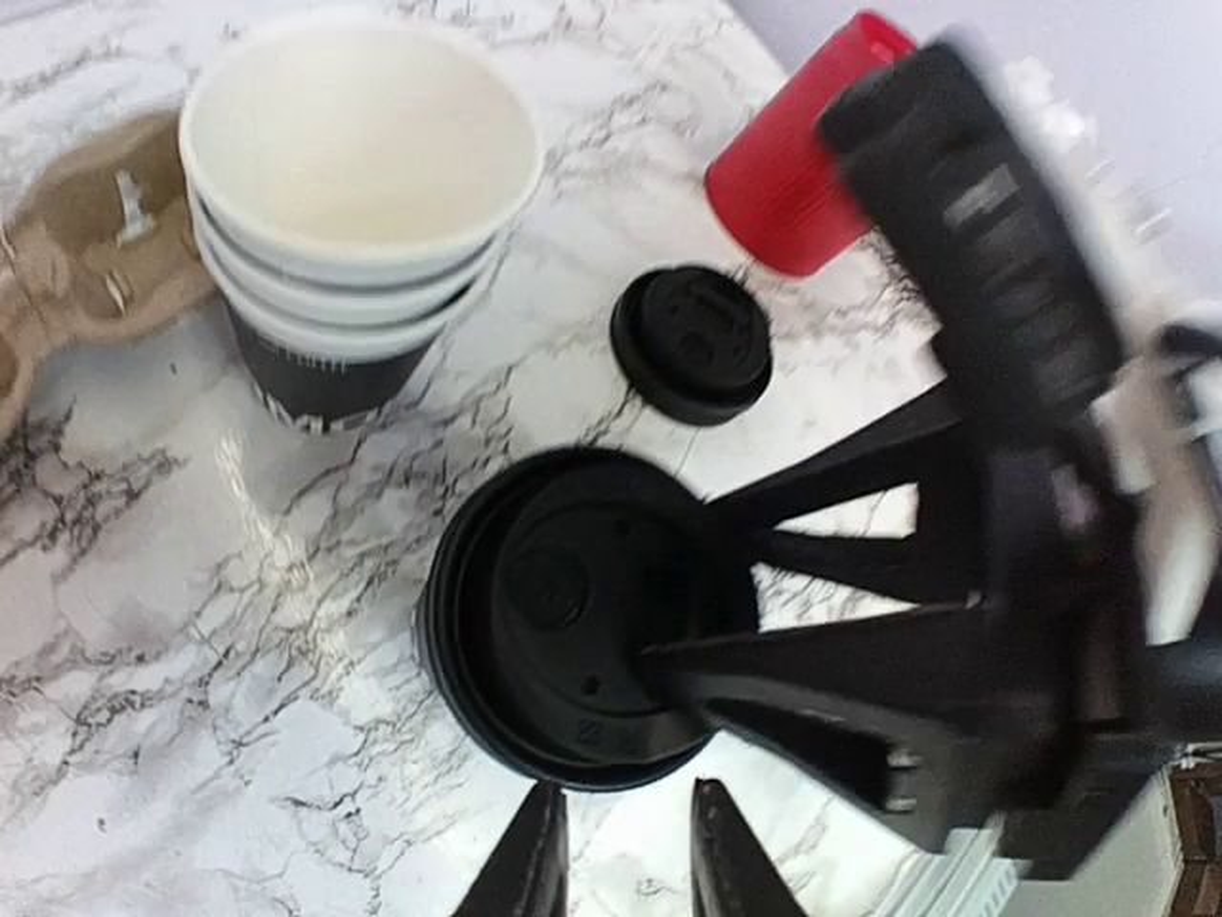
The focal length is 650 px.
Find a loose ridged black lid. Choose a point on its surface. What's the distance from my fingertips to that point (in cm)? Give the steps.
Where the fingertips would meet: pixel (628, 806), depth ~ 9.3 cm
Loose ridged black lid: pixel (692, 344), depth ~ 31.1 cm
Forward = object depth - fingertip depth = 31.1 - 9.3 = 21.8 cm
Right of the fingertips ~ 3.3 cm
Down from the fingertips ~ -11.5 cm
Distance = sqrt(forward**2 + right**2 + down**2) = sqrt(21.8**2 + 3.3**2 + (-11.5)**2) = 24.9 cm
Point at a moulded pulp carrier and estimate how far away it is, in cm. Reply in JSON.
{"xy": [84, 232], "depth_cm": 19.5}
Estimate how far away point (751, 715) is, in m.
0.13
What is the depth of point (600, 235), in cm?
34.0
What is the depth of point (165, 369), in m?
0.21
